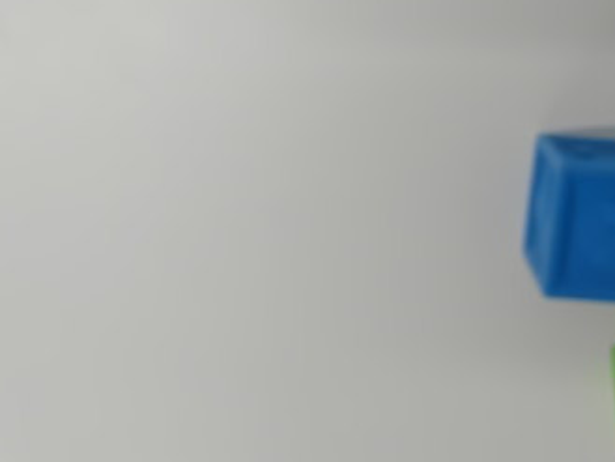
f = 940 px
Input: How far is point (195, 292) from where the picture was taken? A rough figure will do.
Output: Around 43 centimeters.
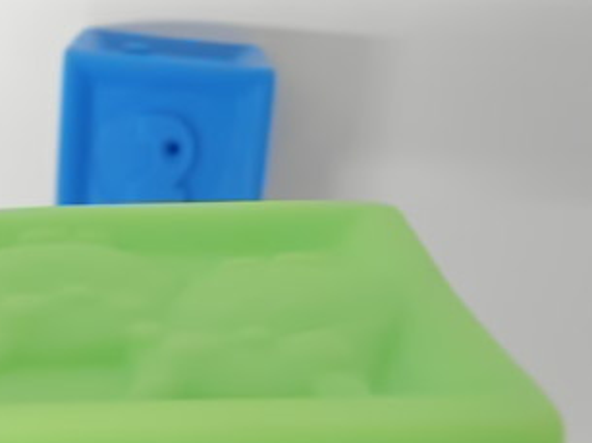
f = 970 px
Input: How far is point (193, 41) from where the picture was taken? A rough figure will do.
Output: Around 29 centimeters.
